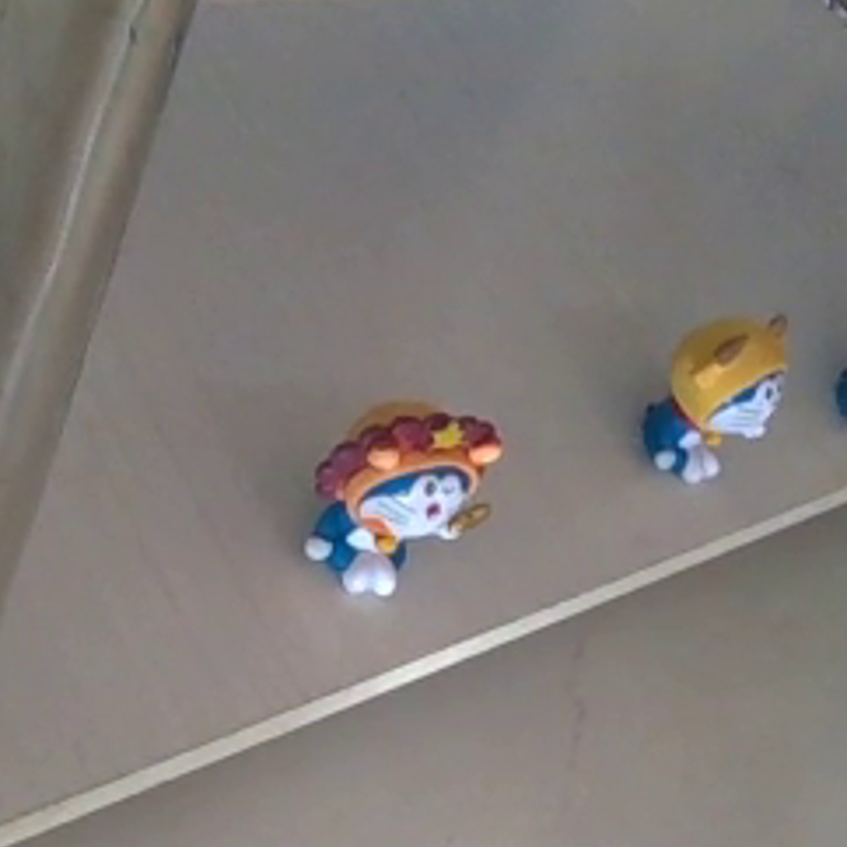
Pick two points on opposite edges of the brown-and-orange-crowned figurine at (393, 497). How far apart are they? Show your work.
True size ≈ 4.6 cm
Endpoints: (326, 565), (475, 417)
Apparent size = √((475 − 326)² + (565 − 417)²) = 210 px
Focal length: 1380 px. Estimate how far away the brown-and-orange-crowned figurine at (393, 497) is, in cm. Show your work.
Depth = focal length × true size ÷ apparent size = 1380 × 4.6 ÷ 210 = 30.2 cm
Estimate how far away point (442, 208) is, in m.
0.38
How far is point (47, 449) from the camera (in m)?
0.16
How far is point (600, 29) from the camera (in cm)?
45.6
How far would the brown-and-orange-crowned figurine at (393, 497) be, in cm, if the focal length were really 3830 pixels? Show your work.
Depth = focal length × true size ÷ apparent size = 3830 × 4.6 ÷ 210 = 83.9 cm
